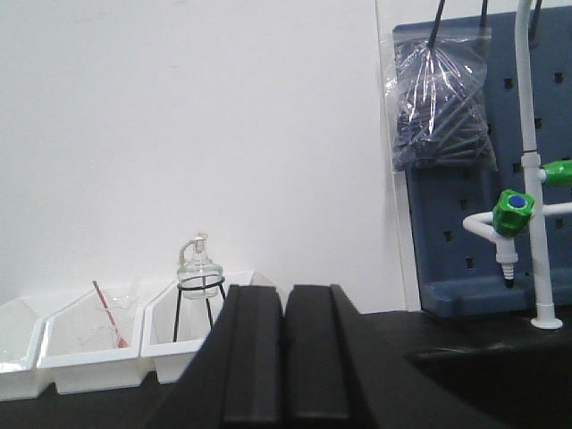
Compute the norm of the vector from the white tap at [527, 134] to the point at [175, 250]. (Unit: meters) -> 0.66 m.
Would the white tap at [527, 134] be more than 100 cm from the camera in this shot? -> Nope.
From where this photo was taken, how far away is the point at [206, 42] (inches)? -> 34 in.
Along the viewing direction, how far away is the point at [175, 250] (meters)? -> 0.89 m.
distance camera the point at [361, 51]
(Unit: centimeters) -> 86 cm.
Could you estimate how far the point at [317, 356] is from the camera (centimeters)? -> 9 cm.
